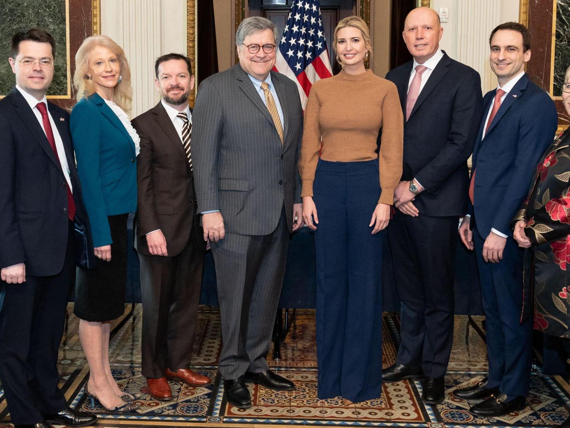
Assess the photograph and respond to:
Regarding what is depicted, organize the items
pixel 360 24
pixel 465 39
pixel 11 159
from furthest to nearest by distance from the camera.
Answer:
pixel 465 39 > pixel 360 24 > pixel 11 159

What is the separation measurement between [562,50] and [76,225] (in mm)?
4575

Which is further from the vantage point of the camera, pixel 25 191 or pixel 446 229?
pixel 446 229

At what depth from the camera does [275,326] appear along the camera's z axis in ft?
13.8

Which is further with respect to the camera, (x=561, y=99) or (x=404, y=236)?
(x=561, y=99)

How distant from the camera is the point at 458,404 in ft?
10.9

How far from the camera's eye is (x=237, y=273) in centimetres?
319

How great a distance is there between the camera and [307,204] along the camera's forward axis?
127 inches

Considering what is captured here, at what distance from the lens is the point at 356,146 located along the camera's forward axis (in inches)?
122

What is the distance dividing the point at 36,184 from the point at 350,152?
52.6 inches

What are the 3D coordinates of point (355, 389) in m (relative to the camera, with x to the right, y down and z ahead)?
(0.33, 0.82, 3.29)

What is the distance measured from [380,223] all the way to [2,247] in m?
1.58

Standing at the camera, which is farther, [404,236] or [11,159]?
[404,236]

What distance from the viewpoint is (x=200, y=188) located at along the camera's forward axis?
3.09 metres

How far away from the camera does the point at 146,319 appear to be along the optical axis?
3259mm

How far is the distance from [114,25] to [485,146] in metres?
3.82

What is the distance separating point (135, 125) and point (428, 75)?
1.37m

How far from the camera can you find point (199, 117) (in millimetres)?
3079

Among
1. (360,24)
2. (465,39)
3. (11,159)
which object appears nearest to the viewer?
(11,159)

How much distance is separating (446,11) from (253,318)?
12.1 ft

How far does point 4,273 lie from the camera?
2603 mm

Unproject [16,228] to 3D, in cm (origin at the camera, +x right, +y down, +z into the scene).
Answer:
(-102, 5, 262)

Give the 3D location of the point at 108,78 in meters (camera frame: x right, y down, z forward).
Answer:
(-0.76, -0.58, 2.97)
